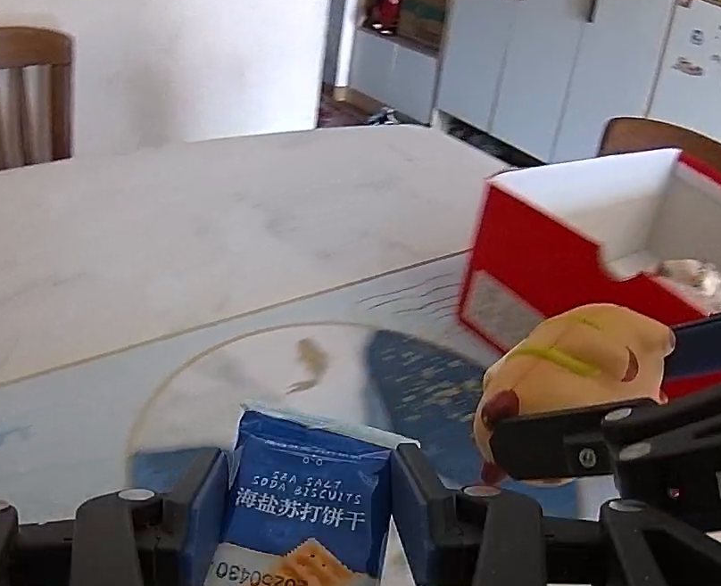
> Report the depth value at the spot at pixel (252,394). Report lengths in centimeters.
37.6
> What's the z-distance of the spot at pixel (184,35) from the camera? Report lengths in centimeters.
123.8
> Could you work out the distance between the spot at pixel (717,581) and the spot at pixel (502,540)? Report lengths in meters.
0.031
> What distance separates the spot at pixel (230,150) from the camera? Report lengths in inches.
26.3
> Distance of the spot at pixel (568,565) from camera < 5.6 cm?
No.
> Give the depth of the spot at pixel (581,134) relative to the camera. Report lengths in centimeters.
228.9
